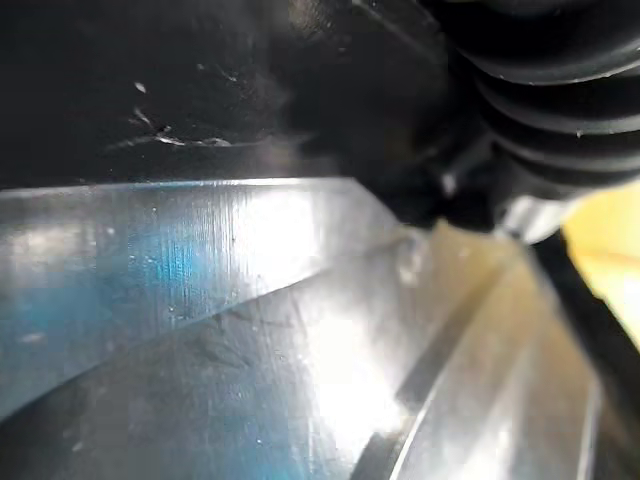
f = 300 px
What's the depth of the point at x=194, y=184 in this frame? Report lengths in centimetres. Roughly is fine. Leave out the unit.

7

Tell me how far into the scene the point at x=130, y=345 sits, measured from the camera. Report lengths in centimetres. Roughly is fine. Leave out the unit.

6

Give me the depth of the point at x=598, y=109. Report lengths in centimetres. Roughly is fine. Leave out the unit.

6

Checking: how far is the point at x=270, y=122 from my camera right now? Report lengths in centimetres. Roughly is fine. Leave out the unit.

7

